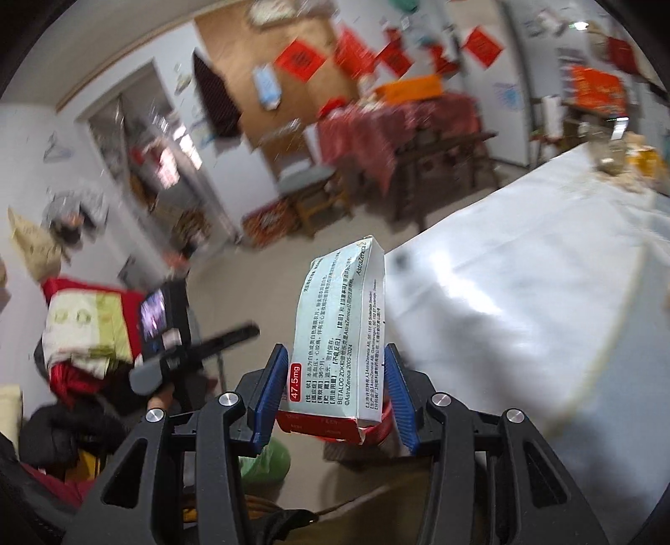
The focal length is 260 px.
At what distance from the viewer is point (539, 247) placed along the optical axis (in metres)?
0.188

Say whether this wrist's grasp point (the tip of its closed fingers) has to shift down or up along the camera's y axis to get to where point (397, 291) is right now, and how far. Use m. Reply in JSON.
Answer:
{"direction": "up", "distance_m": 0.032}

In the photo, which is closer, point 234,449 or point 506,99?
point 234,449

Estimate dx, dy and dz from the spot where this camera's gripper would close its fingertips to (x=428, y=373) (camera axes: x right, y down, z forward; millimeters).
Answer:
(67, 28, 46)

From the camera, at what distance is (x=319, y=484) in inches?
26.16

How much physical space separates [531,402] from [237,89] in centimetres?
224.9

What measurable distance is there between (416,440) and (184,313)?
257mm

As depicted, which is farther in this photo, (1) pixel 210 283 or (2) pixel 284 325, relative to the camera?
(1) pixel 210 283

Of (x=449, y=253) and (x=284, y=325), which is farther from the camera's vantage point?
(x=284, y=325)

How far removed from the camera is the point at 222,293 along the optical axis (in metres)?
1.751

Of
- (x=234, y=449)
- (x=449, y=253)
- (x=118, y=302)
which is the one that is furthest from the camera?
(x=118, y=302)

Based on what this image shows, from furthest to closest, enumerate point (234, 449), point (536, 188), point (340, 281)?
point (536, 188) → point (340, 281) → point (234, 449)

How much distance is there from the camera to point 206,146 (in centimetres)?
159.9

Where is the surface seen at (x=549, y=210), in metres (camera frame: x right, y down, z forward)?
(0.255, -0.091, 0.220)

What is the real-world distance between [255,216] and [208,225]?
1513 millimetres

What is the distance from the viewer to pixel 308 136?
1.847 metres

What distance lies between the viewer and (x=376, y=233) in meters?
1.659

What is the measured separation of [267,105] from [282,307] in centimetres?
155.4

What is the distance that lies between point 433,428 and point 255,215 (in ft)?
6.773

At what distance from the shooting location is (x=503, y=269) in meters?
0.187

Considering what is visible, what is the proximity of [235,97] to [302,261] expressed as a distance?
1422 mm

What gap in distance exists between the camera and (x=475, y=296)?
0.177 meters

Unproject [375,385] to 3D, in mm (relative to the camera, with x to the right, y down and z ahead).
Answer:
(17, 43, 106)

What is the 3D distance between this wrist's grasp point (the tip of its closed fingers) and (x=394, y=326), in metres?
0.090

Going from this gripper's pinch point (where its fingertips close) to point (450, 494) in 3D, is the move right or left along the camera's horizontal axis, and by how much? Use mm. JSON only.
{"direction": "right", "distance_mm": 25}

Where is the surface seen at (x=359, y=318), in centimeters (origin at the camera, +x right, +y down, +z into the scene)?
(1.0, 1.4, 11.2)

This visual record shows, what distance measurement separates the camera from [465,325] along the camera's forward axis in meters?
0.166
